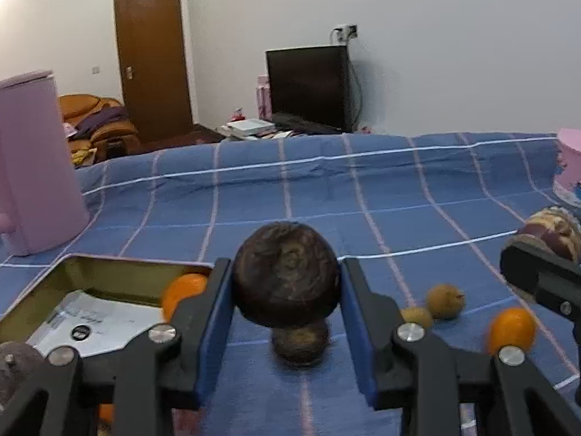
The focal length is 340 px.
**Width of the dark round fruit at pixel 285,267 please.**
3.5 cm

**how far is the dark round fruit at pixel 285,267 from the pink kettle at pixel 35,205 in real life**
37.6 cm

